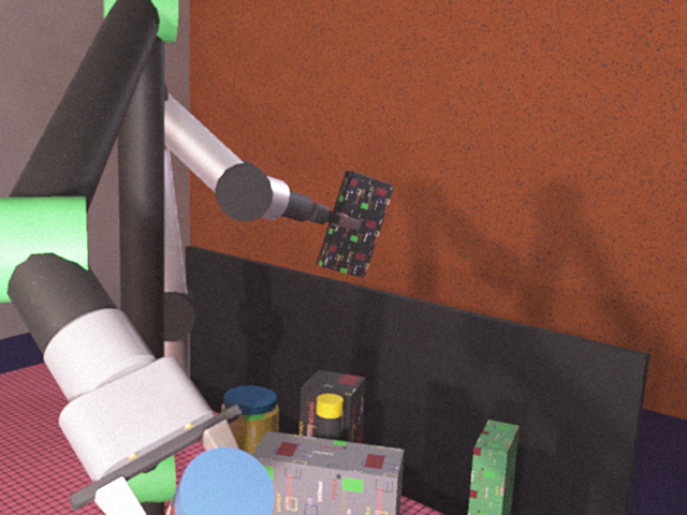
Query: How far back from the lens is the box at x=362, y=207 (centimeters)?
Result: Its depth is about 133 cm.
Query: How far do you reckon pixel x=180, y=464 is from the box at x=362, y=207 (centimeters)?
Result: 53 cm or so.
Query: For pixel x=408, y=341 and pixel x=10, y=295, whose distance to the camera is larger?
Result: Pixel x=408, y=341, by depth.
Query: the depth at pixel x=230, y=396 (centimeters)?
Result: 107 cm, roughly.
